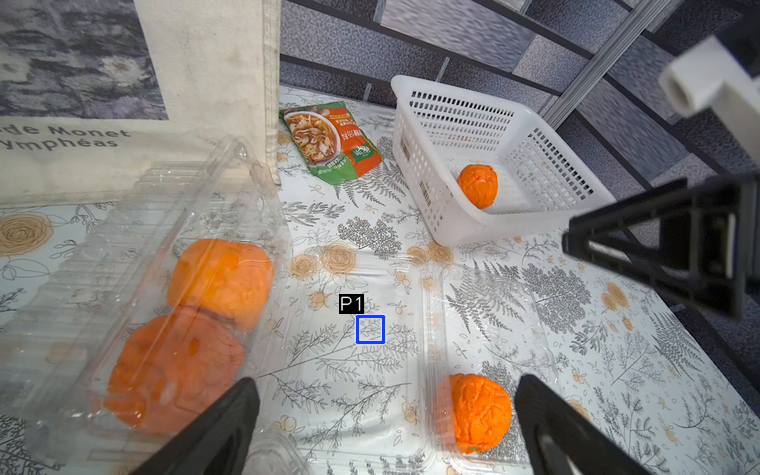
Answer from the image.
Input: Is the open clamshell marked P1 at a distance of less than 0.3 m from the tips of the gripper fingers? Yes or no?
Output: Yes.
